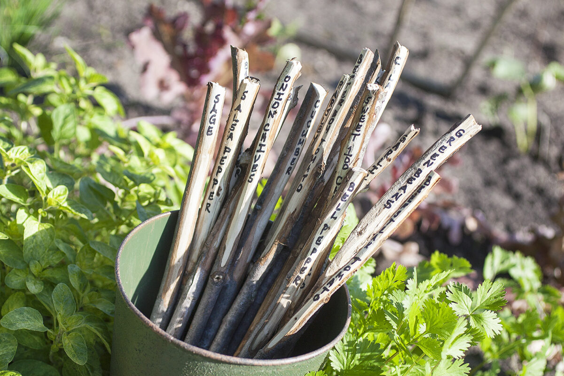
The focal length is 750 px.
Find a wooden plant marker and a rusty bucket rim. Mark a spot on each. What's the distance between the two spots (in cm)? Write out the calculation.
Wooden plant marker: at (189, 206), depth ≈ 51.7 cm
Rusty bucket rim: at (207, 352), depth ≈ 44.9 cm
Difference in the image plane ≈ 8.8 cm
Depth difference = 51.7 − 44.9 = 6.8 cm
Straight-line distance = √(difference in the image plane² + depth difference²) = √(8.8² + 6.8²) = 11.1 cm
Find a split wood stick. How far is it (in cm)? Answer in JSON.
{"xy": [245, 197], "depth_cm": 51.2}
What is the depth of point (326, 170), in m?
0.52
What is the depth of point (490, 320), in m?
0.52
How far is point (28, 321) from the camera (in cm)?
50.6
